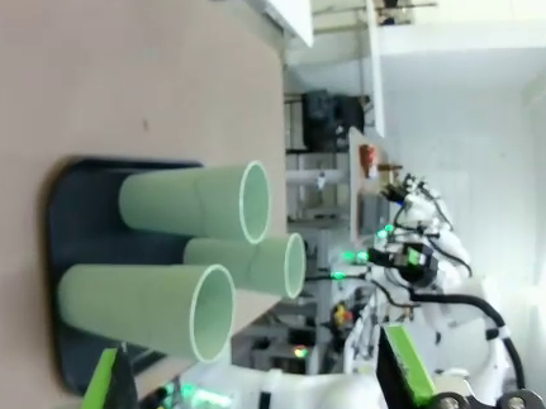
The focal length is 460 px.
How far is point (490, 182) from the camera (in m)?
4.568
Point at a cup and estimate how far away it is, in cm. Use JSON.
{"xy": [175, 309], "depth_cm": 36.5}
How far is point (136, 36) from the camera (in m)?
0.568
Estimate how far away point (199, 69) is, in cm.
72.3
